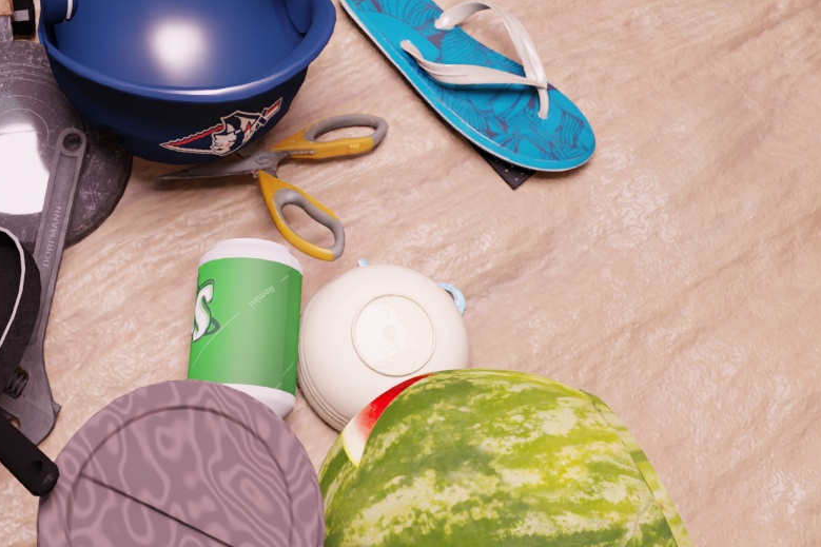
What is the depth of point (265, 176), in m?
0.842
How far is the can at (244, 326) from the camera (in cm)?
78.7
